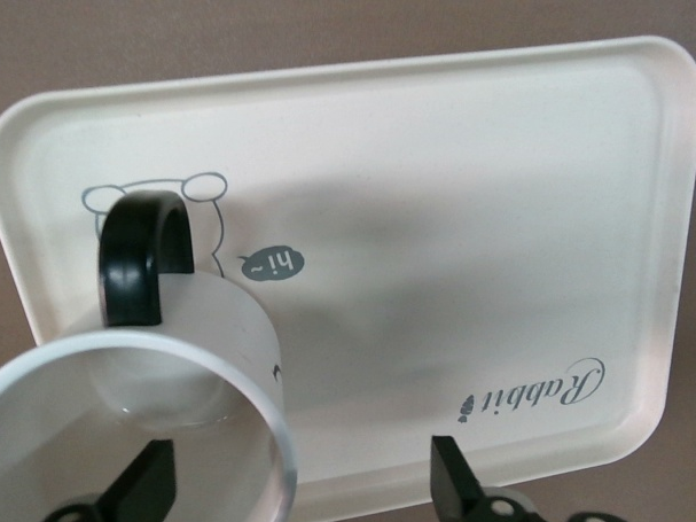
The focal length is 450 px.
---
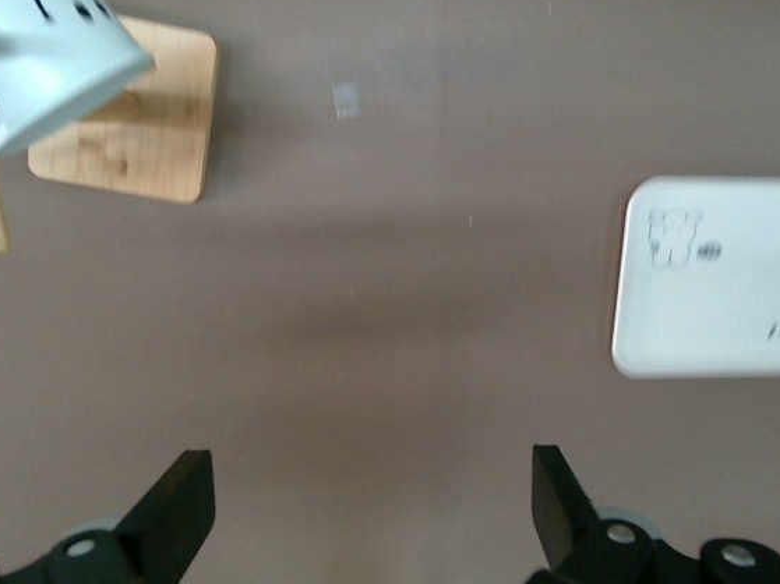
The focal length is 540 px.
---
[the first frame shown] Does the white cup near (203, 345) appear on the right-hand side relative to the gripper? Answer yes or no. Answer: No.
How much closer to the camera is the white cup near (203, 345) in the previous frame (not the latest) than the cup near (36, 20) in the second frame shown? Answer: 5.2 inches.
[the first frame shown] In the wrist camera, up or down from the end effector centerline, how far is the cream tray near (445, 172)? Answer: Up 4.2 inches.
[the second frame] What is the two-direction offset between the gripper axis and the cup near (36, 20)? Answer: Left 6.6 inches and up 6.5 inches.
